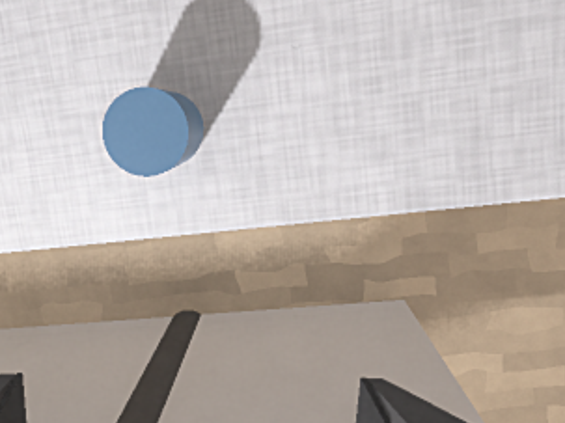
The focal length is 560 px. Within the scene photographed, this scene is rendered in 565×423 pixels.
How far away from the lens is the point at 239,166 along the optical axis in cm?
28.6

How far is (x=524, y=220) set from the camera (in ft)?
3.808

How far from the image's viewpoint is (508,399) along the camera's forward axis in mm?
1223

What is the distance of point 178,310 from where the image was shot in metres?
1.189

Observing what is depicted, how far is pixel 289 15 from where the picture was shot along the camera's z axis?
0.274 m

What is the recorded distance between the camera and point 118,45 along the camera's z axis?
0.275 m

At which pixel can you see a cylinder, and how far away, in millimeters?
(151, 131), 235 millimeters

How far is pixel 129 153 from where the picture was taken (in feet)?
0.776
